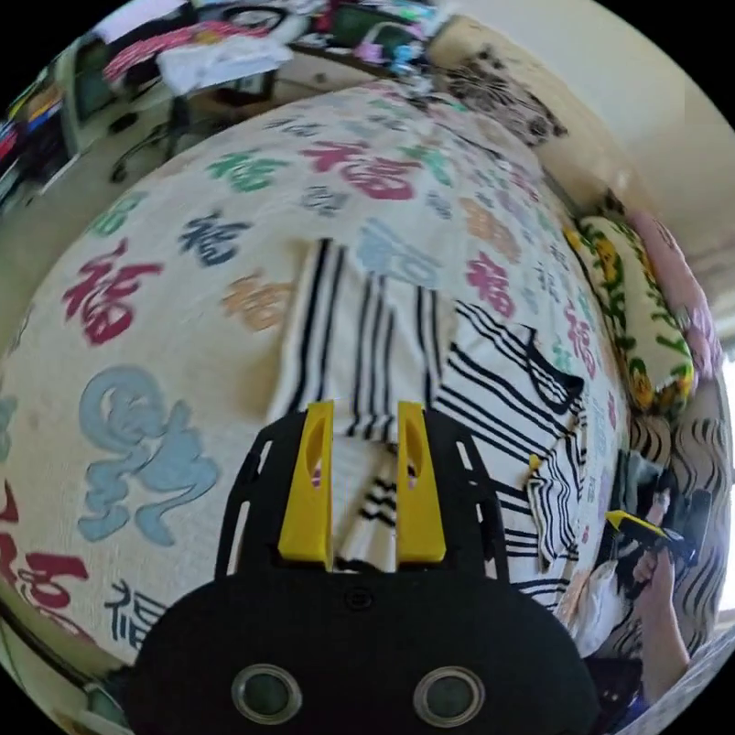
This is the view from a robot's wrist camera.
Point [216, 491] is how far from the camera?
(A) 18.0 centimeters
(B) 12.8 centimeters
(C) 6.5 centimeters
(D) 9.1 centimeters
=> (A) 18.0 centimeters
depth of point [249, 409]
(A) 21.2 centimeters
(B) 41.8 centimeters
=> (A) 21.2 centimeters
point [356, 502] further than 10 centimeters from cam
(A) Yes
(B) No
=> (A) Yes
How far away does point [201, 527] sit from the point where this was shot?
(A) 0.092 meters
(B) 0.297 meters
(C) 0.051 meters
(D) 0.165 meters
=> (D) 0.165 meters
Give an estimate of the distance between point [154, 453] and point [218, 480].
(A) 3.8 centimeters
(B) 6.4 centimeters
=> (B) 6.4 centimeters
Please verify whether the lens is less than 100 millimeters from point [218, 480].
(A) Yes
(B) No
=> (B) No
